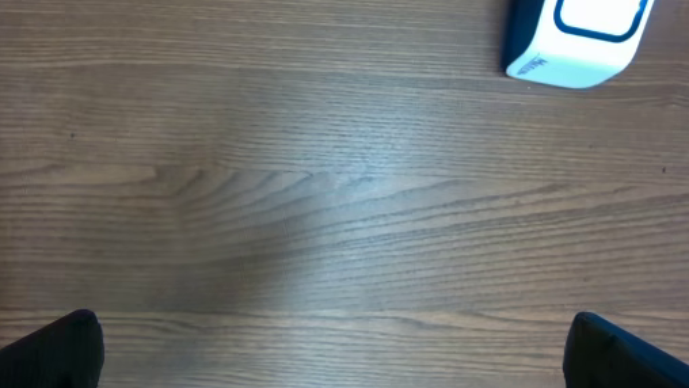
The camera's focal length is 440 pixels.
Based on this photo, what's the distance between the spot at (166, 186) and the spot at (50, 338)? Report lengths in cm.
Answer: About 31.0 cm apart.
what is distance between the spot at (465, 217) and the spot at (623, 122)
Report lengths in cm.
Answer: Close to 18.5 cm.
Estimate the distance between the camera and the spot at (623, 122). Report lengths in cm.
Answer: 43.3 cm.
